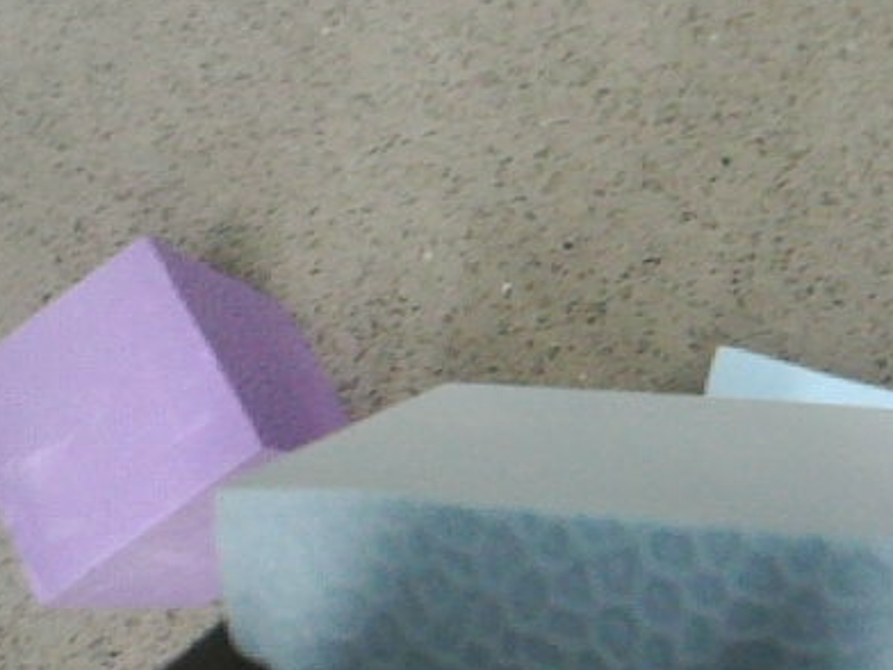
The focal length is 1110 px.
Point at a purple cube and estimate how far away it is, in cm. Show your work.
Position in the image: (158, 381)
Endpoints: (13, 537), (297, 331)
Apparent size = sqrt((297 - 13)^2 + (537 - 331)^2) = 351 px
Physical size: about 8.4 cm
Depth = focal length * physical size / apparent size = 1110 * 8.4 / 351 = 26.6 cm
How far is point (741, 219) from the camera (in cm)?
28.3
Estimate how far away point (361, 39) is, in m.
0.321
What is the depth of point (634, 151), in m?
0.294
